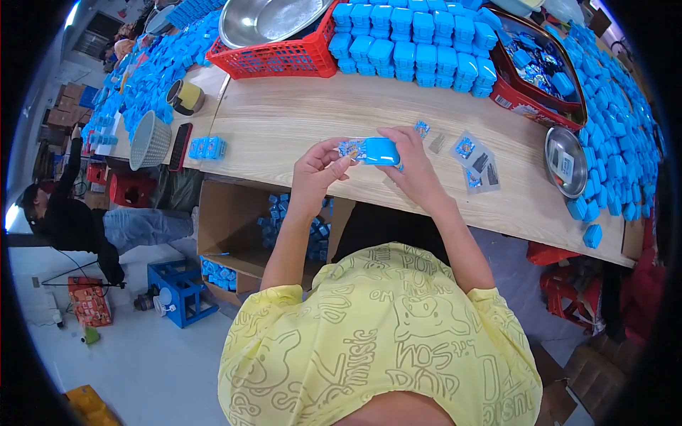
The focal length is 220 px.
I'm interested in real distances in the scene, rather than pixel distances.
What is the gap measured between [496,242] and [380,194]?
101.3 centimetres

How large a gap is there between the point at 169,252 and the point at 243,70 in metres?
1.64

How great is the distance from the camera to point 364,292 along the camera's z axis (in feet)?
0.94

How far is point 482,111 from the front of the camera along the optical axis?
0.37m

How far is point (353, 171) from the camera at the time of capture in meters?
0.43

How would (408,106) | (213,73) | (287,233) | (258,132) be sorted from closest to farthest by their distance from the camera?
(287,233) → (408,106) → (258,132) → (213,73)

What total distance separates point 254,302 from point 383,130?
346 mm

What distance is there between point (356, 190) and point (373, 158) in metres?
0.12

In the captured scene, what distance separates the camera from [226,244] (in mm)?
1011

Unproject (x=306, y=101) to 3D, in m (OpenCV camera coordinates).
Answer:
(-0.081, -0.266, 0.475)

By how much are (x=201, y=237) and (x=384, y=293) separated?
887 mm

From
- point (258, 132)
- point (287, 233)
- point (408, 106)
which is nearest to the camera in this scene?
point (287, 233)

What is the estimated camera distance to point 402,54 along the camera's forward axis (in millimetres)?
332

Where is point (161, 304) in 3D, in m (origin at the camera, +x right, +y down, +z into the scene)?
(-1.231, 0.639, 1.018)

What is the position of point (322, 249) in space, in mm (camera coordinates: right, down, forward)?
(-94, 194, 1127)

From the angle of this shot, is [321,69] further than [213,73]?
No

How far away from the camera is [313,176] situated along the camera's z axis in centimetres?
31.0

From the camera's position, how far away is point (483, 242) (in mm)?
1028

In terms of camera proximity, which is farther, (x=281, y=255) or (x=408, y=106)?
(x=408, y=106)

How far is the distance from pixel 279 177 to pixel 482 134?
0.46m

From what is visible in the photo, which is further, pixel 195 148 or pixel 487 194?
pixel 195 148

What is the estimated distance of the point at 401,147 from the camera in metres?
0.28

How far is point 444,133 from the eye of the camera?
394 mm
